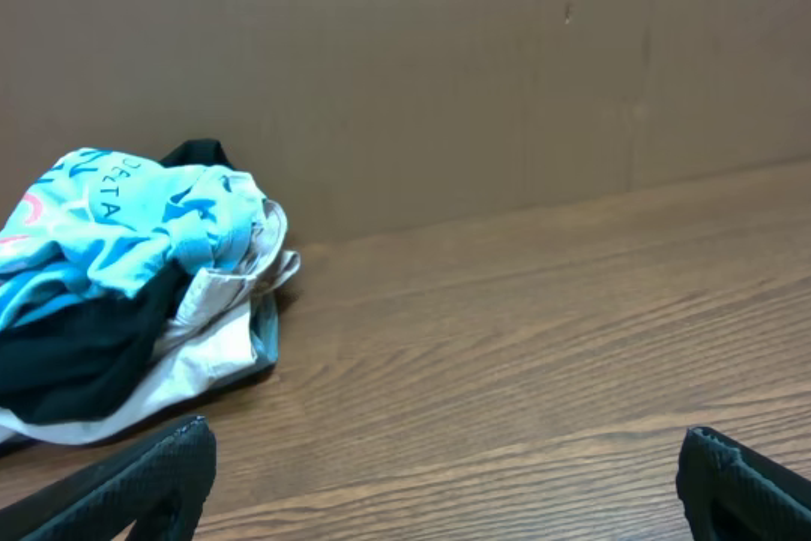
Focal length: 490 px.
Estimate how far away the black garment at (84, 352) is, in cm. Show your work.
Actual span ≈ 7.6 cm
Opposite edges: (67, 307), (108, 413)
Span in the image = √((108 - 67)² + (413 - 307)²) = 114 px
Depth = focal length · actual span / span in the image = 490 · 7.6 / 114 = 32.7 cm
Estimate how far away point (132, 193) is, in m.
0.400
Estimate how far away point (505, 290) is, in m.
0.470
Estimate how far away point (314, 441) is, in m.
0.329
